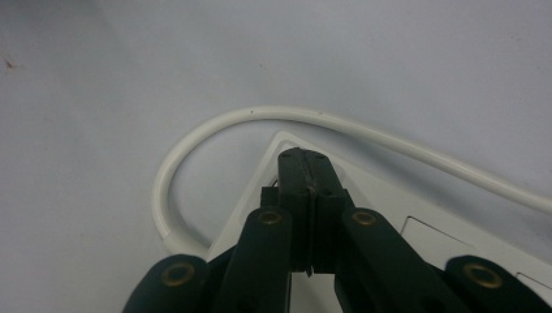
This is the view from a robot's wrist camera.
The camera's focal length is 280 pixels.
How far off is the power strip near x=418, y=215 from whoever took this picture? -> approx. 4.3 inches
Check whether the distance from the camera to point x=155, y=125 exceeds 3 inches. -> yes
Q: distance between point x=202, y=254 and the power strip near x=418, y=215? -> approx. 3.5 inches
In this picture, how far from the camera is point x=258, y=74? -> approx. 5.9 inches
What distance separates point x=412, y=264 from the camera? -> approx. 2.2 inches
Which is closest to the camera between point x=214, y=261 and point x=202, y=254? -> point x=214, y=261
